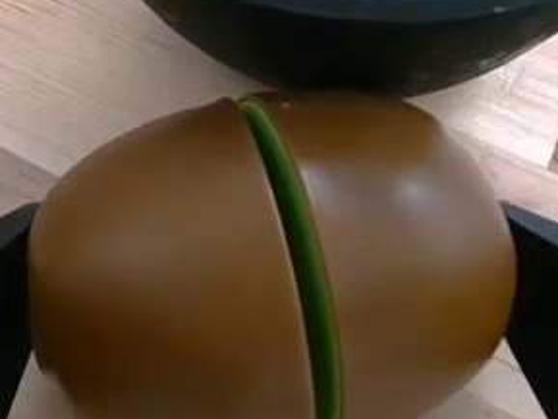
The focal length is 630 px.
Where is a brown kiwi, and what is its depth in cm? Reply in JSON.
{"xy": [280, 277], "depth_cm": 7.2}
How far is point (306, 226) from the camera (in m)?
0.075
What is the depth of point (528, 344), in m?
0.091
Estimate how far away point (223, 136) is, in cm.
8.2
